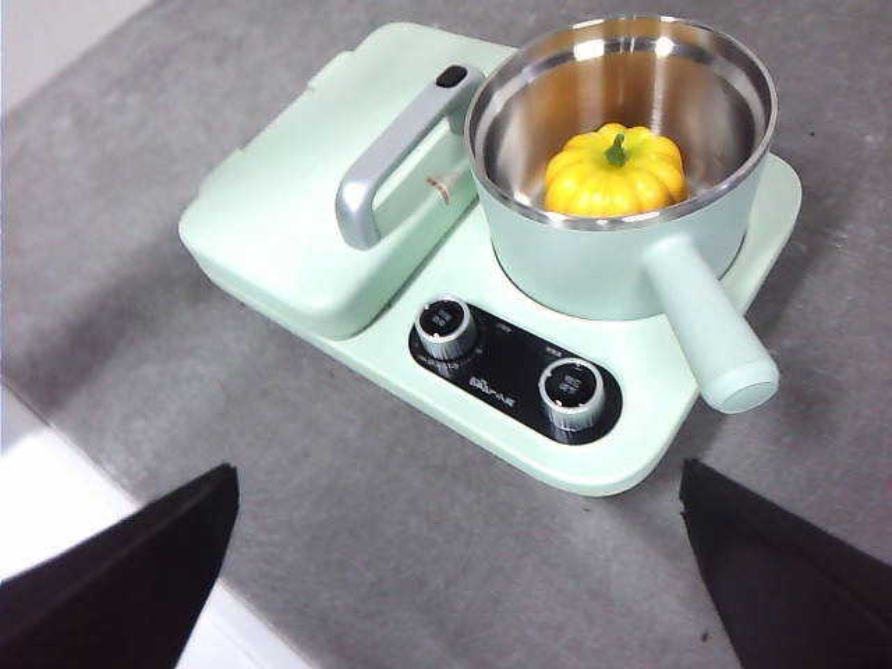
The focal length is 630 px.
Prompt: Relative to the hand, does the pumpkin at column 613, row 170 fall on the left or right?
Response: Right

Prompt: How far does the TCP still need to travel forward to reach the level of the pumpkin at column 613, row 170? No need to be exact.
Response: Roughly 10 inches

